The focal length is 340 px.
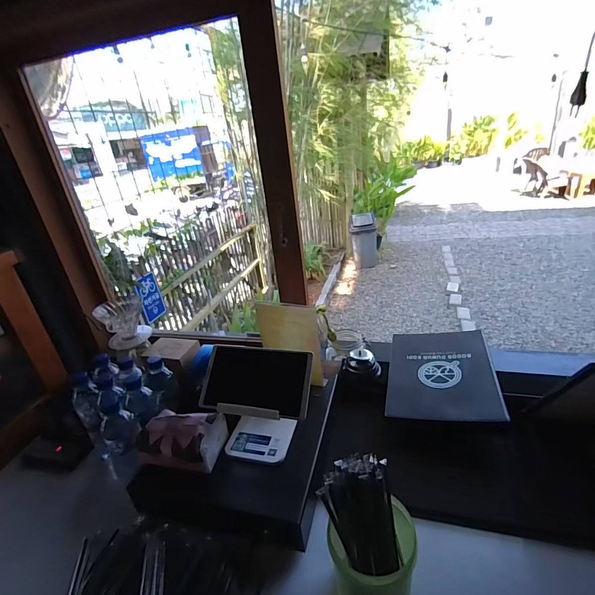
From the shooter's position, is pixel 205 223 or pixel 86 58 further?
pixel 205 223

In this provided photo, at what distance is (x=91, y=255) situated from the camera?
102.1 cm

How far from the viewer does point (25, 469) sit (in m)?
0.81

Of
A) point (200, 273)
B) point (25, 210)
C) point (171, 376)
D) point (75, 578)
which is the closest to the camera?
point (75, 578)

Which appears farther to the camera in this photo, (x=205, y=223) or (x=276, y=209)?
(x=205, y=223)

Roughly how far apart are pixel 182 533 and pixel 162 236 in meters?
2.26

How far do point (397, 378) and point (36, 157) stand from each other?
1.05m

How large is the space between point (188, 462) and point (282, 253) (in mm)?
502

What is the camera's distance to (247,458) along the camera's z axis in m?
0.65

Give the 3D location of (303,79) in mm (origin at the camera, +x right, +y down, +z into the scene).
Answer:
(42, -1584, 2505)

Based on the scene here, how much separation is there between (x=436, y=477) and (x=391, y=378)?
0.23m

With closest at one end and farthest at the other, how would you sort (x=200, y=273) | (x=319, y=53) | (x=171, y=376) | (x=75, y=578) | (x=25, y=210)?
(x=75, y=578) → (x=171, y=376) → (x=25, y=210) → (x=319, y=53) → (x=200, y=273)

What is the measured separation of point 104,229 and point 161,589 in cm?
235.4

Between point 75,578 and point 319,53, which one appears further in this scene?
point 319,53

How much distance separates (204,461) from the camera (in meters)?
0.62

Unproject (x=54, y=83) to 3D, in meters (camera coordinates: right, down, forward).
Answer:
(-1.040, -0.914, 1.473)

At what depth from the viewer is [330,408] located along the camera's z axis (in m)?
0.77

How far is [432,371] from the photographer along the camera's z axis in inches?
32.68

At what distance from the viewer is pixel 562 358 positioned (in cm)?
92.8

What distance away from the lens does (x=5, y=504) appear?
2.562 feet

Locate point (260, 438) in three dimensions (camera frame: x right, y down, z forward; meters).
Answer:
(-0.074, 0.279, 0.682)

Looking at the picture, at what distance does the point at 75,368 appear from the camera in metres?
1.01

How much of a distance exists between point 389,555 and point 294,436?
0.846ft
